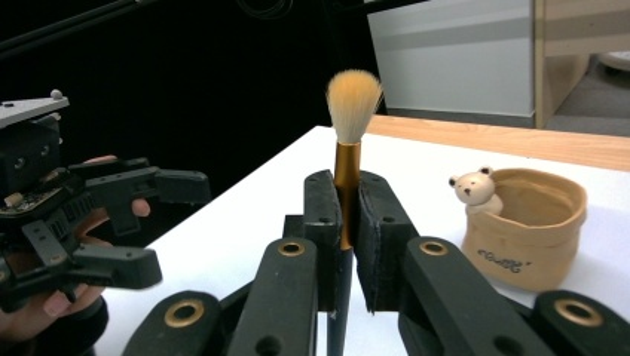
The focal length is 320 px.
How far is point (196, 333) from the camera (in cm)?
5.1
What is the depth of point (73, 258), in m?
0.166
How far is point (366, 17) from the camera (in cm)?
137.3
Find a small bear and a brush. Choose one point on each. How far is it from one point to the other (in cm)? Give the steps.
Small bear: pixel (473, 186), depth ≈ 23.7 cm
Brush: pixel (355, 91), depth ≈ 8.4 cm
Difference in the image plane ≈ 11.0 cm
Depth difference = 23.7 − 8.4 = 15.3 cm
Straight-line distance = √(difference in the image plane² + depth difference²) = √(11.0² + 15.3²) = 18.8 cm
